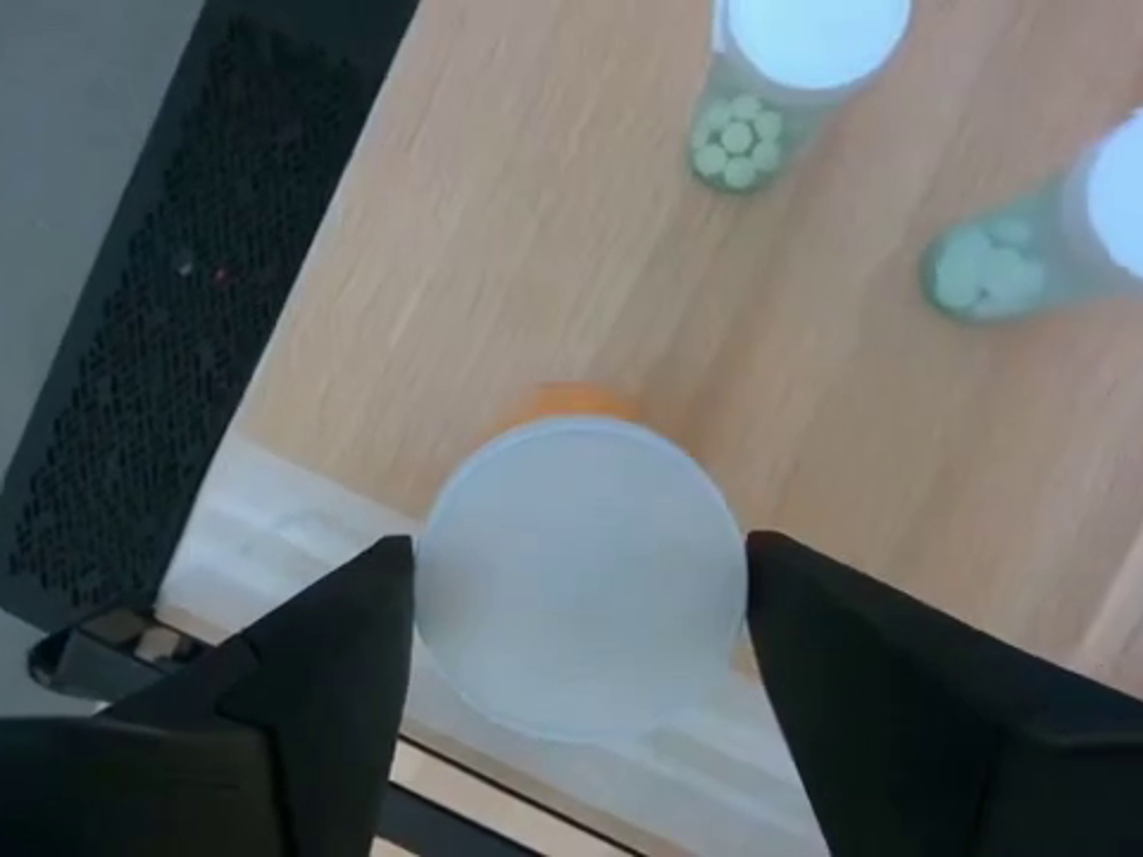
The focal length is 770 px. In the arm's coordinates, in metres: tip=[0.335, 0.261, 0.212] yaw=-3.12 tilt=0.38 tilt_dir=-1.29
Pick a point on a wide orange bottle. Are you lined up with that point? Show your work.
Wide orange bottle: at (570, 572)
Going straight down, the gripper lands at: (579, 570)
Error right in the image: about -0.001 m
Error up in the image: about 0.001 m
Image right, in the arm's axes = (cos(yaw), sin(yaw)) = (cos(-3.12), sin(-3.12)) = (-1.000, -0.022)
Image up, in the arm's axes = (-sin(yaw), cos(yaw)) = (0.022, -1.000)
Move = error right * image right + error up * image up = -0.001 * (-1.000, -0.022) + 0.001 * (0.022, -1.000) = (0.001, -0.001) m
Goal = tip + move = (0.335, 0.261) + (0.001, -0.001) = (0.336, 0.260) m
Length of the move = sqrt(0.001^2 + (-0.001)^2) = 0.001 m
Lined up (within 0.02 m)? 0.001 < 0.02, so yes
